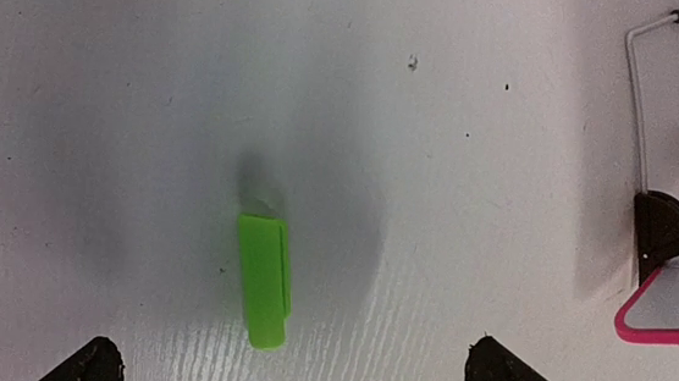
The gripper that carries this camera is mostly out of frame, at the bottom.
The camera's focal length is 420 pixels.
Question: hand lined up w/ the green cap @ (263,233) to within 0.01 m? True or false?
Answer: False

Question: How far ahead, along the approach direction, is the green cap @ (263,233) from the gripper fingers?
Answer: Roughly 0.031 m ahead of the tips.

